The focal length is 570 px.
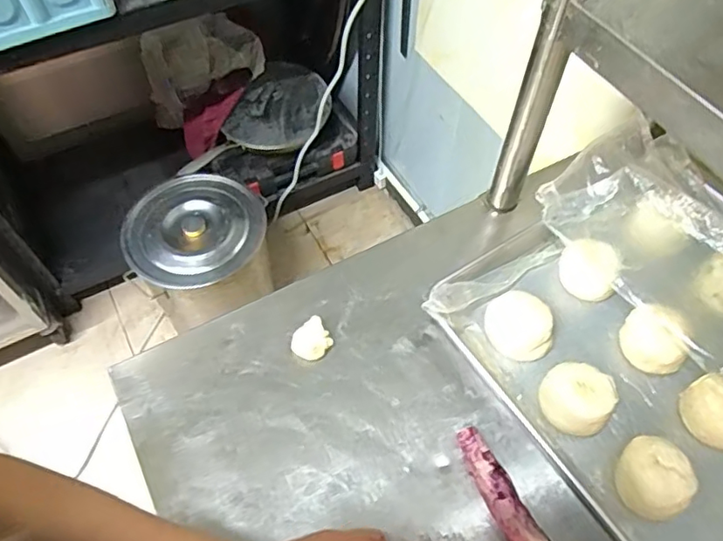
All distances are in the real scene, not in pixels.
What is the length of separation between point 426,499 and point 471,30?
112.0cm

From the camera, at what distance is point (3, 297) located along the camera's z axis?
1.375 m

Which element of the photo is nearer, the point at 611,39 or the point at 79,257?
the point at 611,39

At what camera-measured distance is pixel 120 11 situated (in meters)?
1.070

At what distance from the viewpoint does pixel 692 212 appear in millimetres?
658

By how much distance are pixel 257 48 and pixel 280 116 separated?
0.724 feet

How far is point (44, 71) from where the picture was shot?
175.7 centimetres

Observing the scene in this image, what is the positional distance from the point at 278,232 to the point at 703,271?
1296mm

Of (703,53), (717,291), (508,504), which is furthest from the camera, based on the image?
(717,291)

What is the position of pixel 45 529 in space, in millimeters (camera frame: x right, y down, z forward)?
(-206, 169, 370)

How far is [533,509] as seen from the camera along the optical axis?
551 millimetres

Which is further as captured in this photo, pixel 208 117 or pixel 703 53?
pixel 208 117

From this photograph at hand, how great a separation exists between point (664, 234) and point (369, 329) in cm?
36.8

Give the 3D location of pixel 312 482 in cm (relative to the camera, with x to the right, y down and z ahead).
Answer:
(-4.8, 20.9, 55.6)

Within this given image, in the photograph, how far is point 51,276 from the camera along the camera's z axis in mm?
1499

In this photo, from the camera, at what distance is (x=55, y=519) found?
373 millimetres

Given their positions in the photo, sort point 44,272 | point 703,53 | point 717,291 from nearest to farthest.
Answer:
1. point 703,53
2. point 717,291
3. point 44,272

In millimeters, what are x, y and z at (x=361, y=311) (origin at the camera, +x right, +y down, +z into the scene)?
(1, 48, 658)

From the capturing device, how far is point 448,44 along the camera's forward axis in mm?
1358

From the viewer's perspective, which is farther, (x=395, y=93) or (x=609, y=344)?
(x=395, y=93)

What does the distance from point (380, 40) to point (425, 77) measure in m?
0.163

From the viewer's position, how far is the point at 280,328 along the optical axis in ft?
2.126

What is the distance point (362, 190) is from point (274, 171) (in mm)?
341
